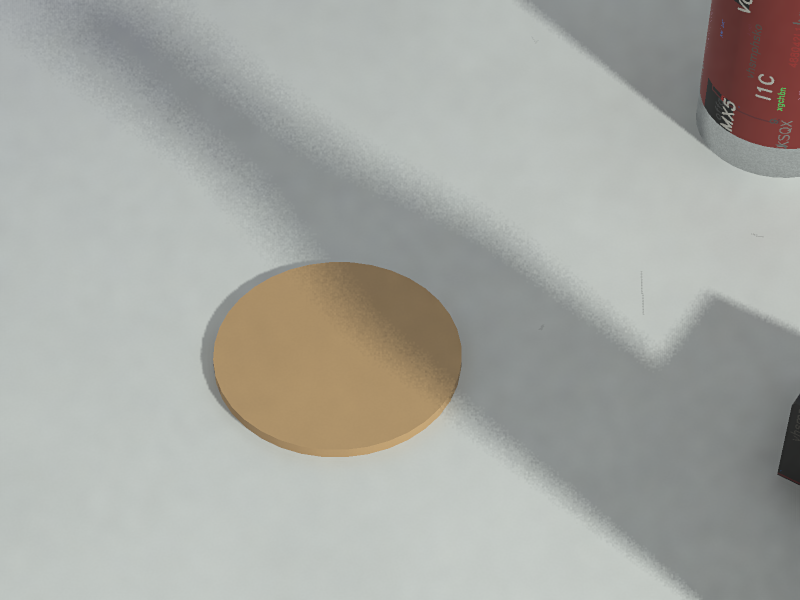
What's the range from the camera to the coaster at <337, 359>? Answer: It's about 75.8 cm away.
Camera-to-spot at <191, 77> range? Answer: Close to 86.1 cm.
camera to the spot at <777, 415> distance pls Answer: It's roughly 74.7 cm from the lens.
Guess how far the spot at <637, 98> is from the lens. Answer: The spot at <637, 98> sits about 85.3 cm away.
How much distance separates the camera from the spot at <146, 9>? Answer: Depth: 88.8 cm.
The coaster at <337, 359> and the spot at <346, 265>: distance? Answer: 4.4 cm or so.
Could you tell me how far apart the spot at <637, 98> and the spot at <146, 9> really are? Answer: I get 20.1 cm.
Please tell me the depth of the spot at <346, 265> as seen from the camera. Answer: The camera is 78.8 cm from the spot at <346, 265>.
